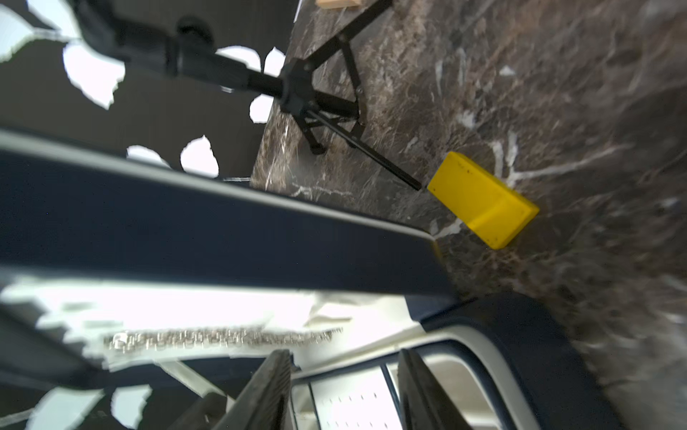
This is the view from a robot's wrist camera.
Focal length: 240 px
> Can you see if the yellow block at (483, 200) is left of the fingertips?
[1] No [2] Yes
1
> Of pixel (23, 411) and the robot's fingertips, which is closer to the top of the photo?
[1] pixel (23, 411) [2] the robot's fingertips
2
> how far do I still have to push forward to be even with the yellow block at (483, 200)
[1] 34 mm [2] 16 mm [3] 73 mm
3
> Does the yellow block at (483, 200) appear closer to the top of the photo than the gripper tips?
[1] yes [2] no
1
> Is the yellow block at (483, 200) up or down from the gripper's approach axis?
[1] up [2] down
1
